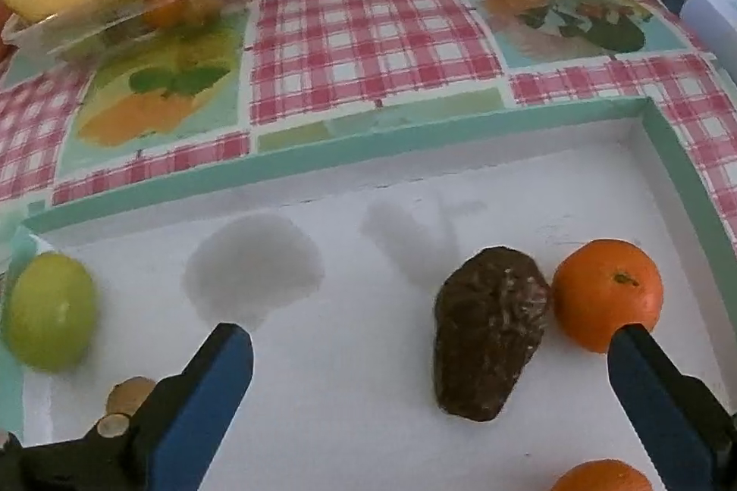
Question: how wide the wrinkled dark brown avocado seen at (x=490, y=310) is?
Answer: Approximately 3.3 cm.

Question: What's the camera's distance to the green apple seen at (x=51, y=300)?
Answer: Approximately 13.2 cm.

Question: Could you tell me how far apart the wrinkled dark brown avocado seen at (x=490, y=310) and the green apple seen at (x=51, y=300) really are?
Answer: Just about 16.3 cm.

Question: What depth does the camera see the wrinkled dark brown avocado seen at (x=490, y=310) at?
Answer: Roughly 13.5 cm.

